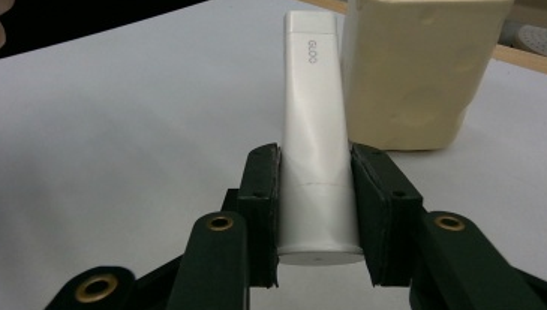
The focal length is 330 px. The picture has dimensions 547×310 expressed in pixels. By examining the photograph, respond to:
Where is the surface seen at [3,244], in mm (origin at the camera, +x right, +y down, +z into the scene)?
(-158, 53, 196)

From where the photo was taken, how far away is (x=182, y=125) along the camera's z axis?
276 mm

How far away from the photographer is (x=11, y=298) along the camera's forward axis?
0.563 feet

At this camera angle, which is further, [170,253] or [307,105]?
[170,253]

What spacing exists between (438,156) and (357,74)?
9.1cm

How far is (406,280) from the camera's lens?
0.233 feet

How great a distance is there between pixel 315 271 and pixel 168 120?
181mm

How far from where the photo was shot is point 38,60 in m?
0.380

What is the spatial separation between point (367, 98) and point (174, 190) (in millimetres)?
140

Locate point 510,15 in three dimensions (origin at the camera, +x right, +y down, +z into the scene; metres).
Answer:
(0.881, -0.519, 1.161)

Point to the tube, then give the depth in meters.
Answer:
(316, 134), 0.083 meters

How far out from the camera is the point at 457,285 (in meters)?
0.050

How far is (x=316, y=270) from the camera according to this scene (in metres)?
0.174

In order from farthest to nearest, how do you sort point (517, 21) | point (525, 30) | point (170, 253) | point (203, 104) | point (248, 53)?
1. point (525, 30)
2. point (517, 21)
3. point (248, 53)
4. point (203, 104)
5. point (170, 253)

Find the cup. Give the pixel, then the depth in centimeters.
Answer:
(418, 53), 17.7 centimeters

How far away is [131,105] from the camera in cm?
30.2

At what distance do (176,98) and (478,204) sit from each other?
26.0 cm

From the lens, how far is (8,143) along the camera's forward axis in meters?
0.268

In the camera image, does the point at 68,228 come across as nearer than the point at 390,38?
No
